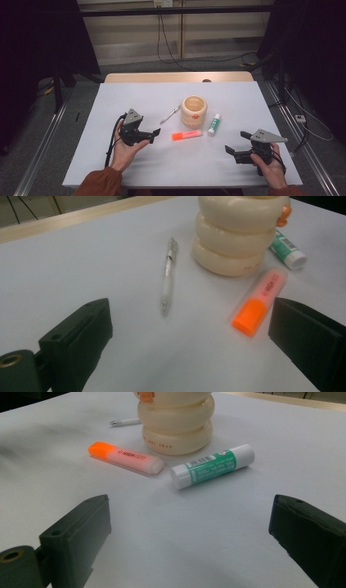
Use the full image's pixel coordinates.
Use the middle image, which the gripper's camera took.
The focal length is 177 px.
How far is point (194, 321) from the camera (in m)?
0.19
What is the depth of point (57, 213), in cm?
122.8
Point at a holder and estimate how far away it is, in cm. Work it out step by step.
Position in the image: (234, 233)
Opposite edges: (196, 236), (274, 236)
Span in pixels = 274 - 196 = 78 px
True span: about 9.2 cm
Distance = focal length * true span / span in pixels = 177 * 9.2 / 78 = 20.9 cm
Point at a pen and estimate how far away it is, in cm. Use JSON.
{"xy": [169, 273], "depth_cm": 23.6}
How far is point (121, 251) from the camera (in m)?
0.27
